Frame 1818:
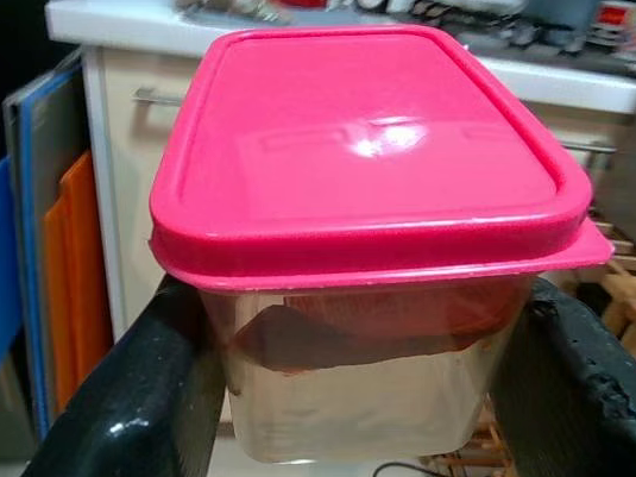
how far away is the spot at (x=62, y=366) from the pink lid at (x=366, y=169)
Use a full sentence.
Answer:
The pink lid at (x=366, y=169) and the spot at (x=62, y=366) sit about 73.5 cm from each other.
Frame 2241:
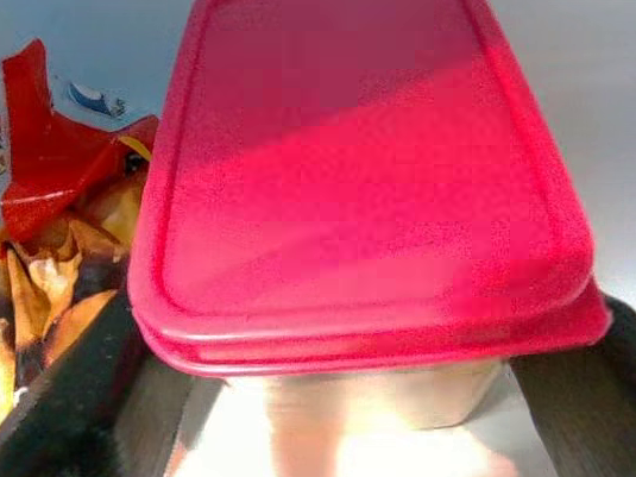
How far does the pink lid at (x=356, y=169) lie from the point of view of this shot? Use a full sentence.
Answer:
The picture puts the pink lid at (x=356, y=169) at a depth of 7.0 cm.
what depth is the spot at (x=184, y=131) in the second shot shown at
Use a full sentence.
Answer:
The z-distance from the camera to the spot at (x=184, y=131) in the second shot shown is 7.7 cm.
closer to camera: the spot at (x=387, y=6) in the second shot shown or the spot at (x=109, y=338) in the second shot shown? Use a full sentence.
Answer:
The nearer to the camera, of the spot at (x=387, y=6) in the second shot shown and the spot at (x=109, y=338) in the second shot shown, is the spot at (x=109, y=338) in the second shot shown.
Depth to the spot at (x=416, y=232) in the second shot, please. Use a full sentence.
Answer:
In camera coordinates, the spot at (x=416, y=232) in the second shot has a depth of 6.3 cm.
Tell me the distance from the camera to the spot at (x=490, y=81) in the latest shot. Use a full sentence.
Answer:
The camera sees the spot at (x=490, y=81) in the latest shot at a depth of 7.7 cm.
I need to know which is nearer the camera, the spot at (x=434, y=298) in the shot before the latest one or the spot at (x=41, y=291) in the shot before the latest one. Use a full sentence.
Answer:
Measured from the camera, the closer of the spot at (x=434, y=298) in the shot before the latest one and the spot at (x=41, y=291) in the shot before the latest one is the spot at (x=434, y=298) in the shot before the latest one.
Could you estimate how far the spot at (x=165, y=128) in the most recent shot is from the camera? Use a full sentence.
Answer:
Seen from the camera, the spot at (x=165, y=128) in the most recent shot lies at a depth of 7.8 cm.
